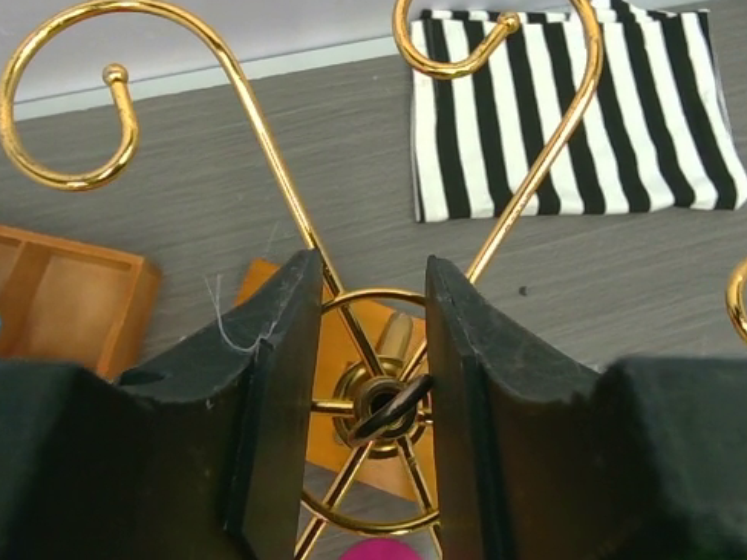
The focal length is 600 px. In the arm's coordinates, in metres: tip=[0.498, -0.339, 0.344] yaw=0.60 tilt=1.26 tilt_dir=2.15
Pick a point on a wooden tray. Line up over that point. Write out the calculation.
Wooden tray: at (74, 302)
Going straight down, the gripper lands at: (344, 378)
Error right in the image ~ -0.205 m
Error up in the image ~ 0.052 m
Image right, in the arm's axes = (cos(yaw), sin(yaw)) = (cos(0.60), sin(0.60)) = (0.825, 0.565)
Image up, in the arm's axes = (-sin(yaw), cos(yaw)) = (-0.565, 0.825)
Move = error right * image right + error up * image up = -0.205 * (0.825, 0.565) + 0.052 * (-0.565, 0.825) = (-0.199, -0.073) m
Target = tip + move = (0.498, -0.339) + (-0.199, -0.073) = (0.299, -0.412) m
Length of the move = sqrt((-0.199)**2 + (-0.073)**2) = 0.212 m
Lined up to begin with (within 0.02 m)? 0.212 >= 0.02, so no
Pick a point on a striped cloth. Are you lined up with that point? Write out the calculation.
Striped cloth: at (651, 149)
Going straight down, the gripper lands at: (344, 378)
Error right in the image ~ 0.261 m
Error up in the image ~ 0.191 m
Image right, in the arm's axes = (cos(yaw), sin(yaw)) = (cos(0.60), sin(0.60)) = (0.825, 0.565)
Image up, in the arm's axes = (-sin(yaw), cos(yaw)) = (-0.565, 0.825)
Move = error right * image right + error up * image up = 0.261 * (0.825, 0.565) + 0.191 * (-0.565, 0.825) = (0.107, 0.305) m
Target = tip + move = (0.498, -0.339) + (0.107, 0.305) = (0.605, -0.034) m
Length of the move = sqrt(0.107**2 + 0.305**2) = 0.323 m
Lined up (within 0.02 m)? 0.323 >= 0.02, so no
